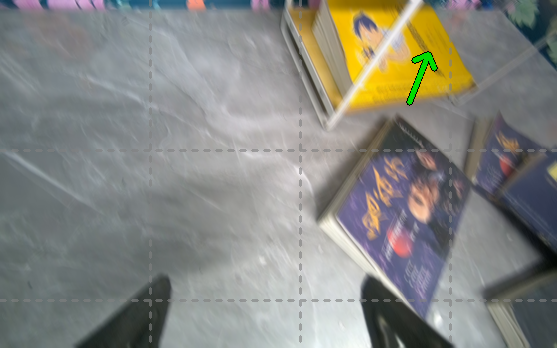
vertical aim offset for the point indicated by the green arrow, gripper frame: Up: 11.0 cm.
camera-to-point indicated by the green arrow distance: 29.4 cm.
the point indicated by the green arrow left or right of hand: Right.
